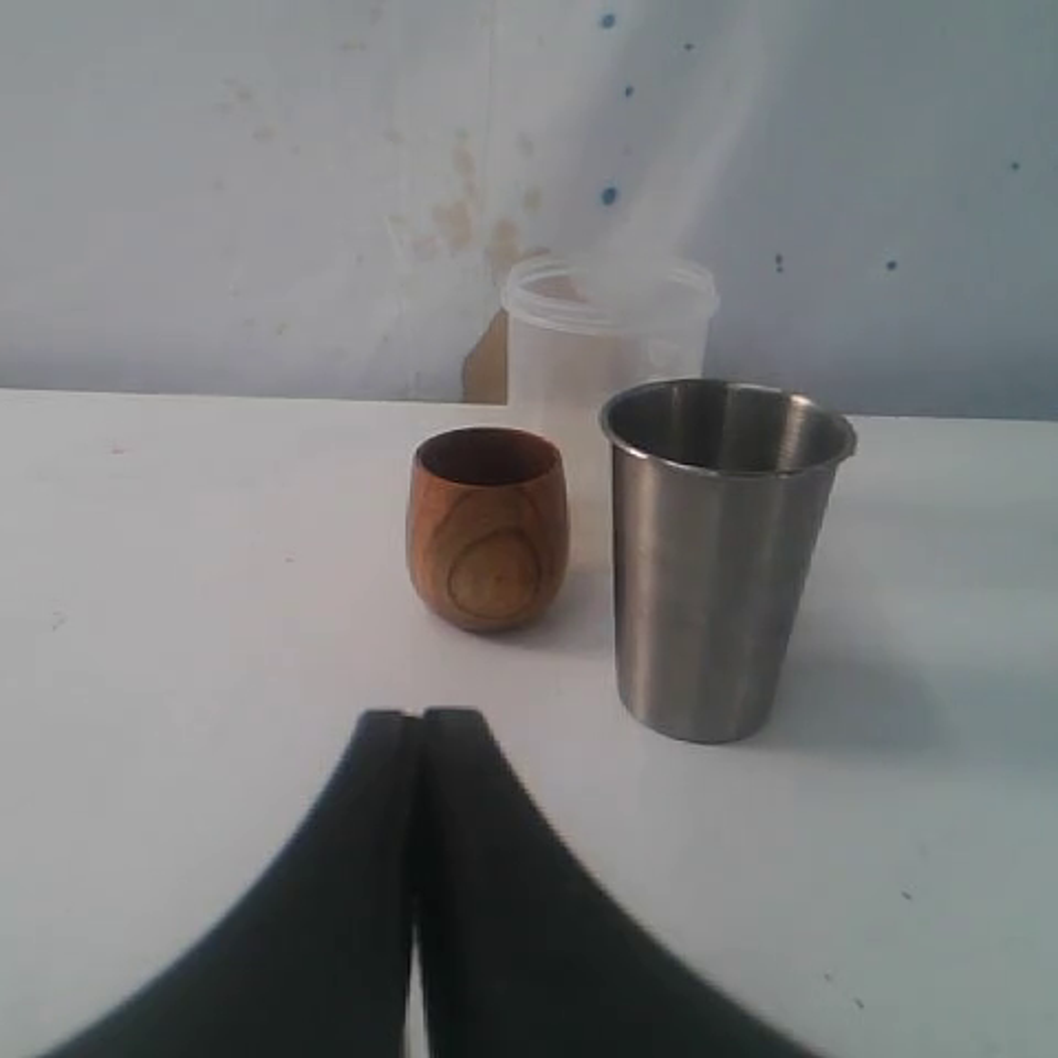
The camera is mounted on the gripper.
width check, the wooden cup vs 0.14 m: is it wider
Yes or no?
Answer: No.
